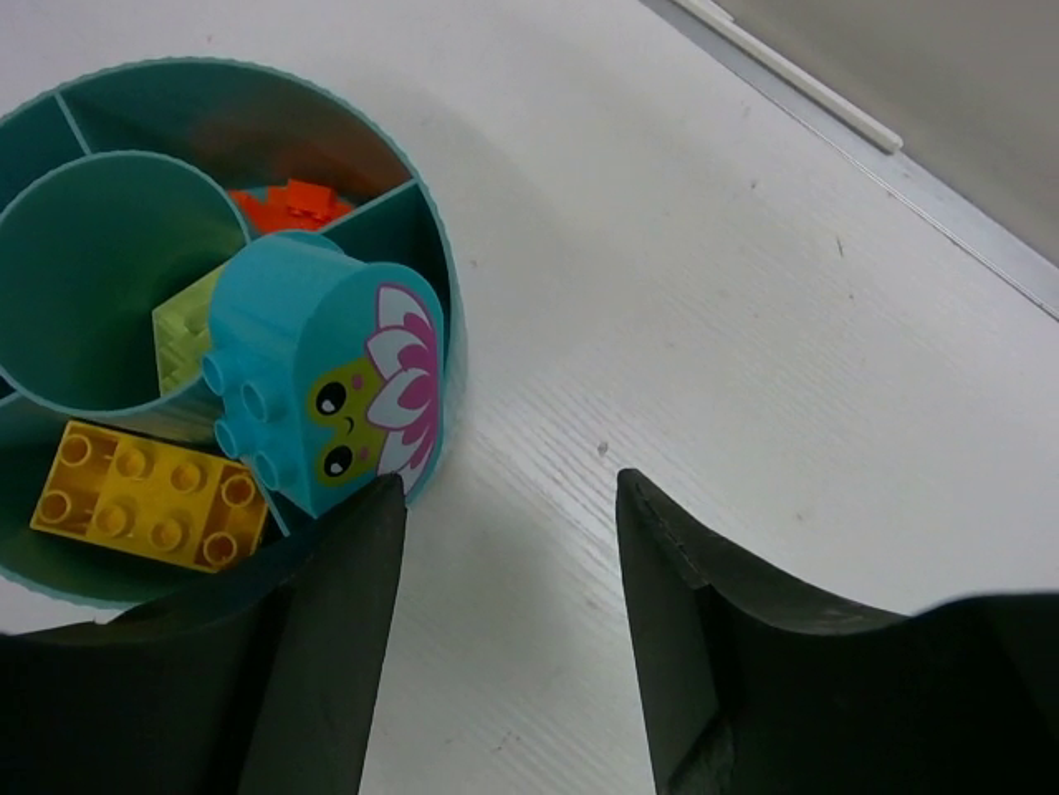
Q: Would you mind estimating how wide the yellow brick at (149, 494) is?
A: ~3.2 centimeters
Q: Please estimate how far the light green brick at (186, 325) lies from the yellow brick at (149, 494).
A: ~4.9 centimeters
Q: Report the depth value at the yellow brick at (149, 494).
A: ~18.3 centimeters
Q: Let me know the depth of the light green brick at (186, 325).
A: ~18.4 centimeters
